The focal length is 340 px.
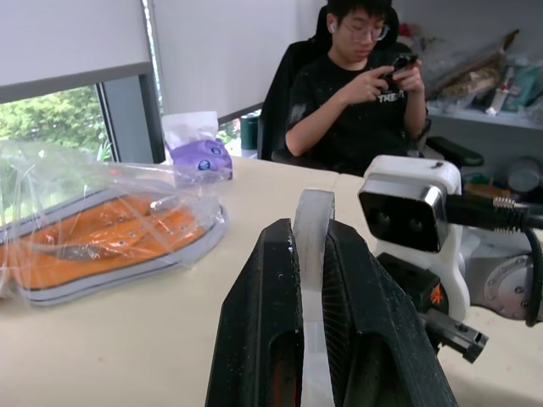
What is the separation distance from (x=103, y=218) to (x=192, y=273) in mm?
132

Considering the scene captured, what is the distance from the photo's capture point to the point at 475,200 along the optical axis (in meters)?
0.160

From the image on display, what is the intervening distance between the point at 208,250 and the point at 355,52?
2.754 ft

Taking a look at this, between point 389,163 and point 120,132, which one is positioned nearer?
point 389,163

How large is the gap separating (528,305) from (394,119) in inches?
36.78

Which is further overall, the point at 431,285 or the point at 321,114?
the point at 321,114

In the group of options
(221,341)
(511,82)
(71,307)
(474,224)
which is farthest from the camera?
(511,82)

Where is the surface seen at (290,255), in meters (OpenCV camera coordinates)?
(0.004, 0.012, 0.077)

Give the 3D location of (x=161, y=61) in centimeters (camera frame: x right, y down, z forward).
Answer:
(-33.7, -43.6, 100.0)

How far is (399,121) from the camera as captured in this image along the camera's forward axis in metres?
1.076

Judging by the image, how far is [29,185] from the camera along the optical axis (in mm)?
370

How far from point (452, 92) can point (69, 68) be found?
1379 mm

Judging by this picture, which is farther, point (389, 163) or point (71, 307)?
point (71, 307)

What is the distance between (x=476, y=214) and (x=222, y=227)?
38.8 centimetres

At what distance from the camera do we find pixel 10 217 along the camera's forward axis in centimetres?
36.8

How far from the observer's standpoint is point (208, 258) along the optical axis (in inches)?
18.63

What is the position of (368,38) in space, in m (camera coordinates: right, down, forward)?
(0.286, -0.505, 1.001)

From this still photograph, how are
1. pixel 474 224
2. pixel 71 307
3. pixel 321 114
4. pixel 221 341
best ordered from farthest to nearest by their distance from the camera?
pixel 321 114, pixel 71 307, pixel 474 224, pixel 221 341

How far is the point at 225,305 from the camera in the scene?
6.9 centimetres

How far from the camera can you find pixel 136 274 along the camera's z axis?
42.1 cm

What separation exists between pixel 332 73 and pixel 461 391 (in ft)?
3.154

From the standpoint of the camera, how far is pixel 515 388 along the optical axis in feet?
0.965

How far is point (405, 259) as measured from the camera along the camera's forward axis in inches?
7.80
